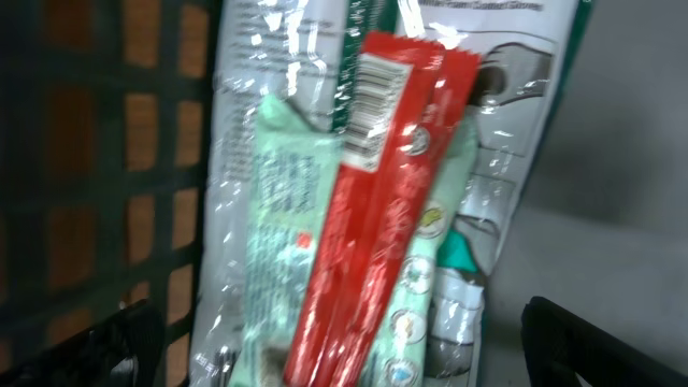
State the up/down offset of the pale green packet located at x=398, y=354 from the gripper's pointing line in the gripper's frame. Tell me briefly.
Should be 3.1 centimeters down.

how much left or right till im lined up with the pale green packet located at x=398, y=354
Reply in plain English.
Roughly 1.9 centimeters to the right for the pale green packet located at x=398, y=354.

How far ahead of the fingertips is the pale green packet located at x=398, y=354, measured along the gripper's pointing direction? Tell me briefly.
1.4 centimeters more.

